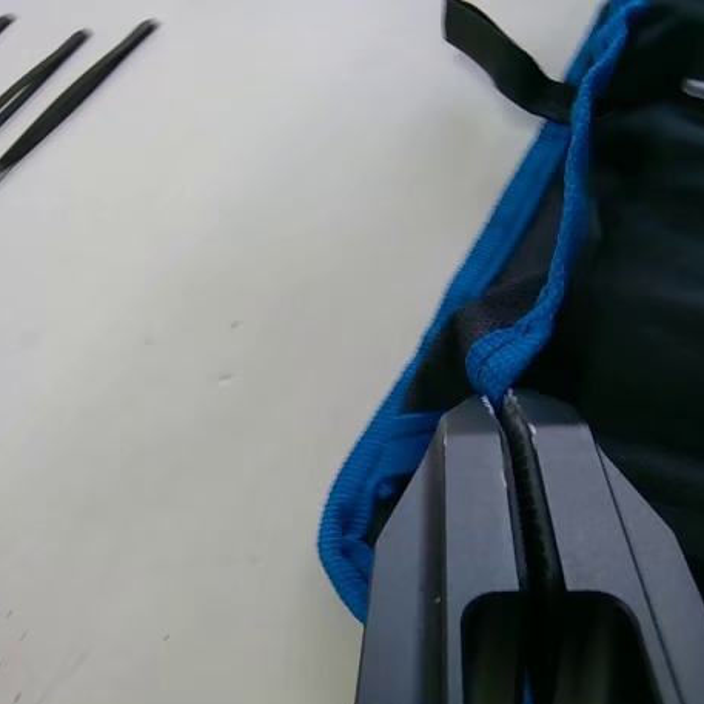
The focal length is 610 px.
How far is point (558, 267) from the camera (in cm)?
12.2
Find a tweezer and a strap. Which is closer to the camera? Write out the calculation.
Tweezer: pixel (65, 103), depth ≈ 26.2 cm
Strap: pixel (473, 34), depth ≈ 19.2 cm
Comparison: 19.2 < 26.2
Answer: strap
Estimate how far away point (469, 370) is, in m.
0.108
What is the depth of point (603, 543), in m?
0.063
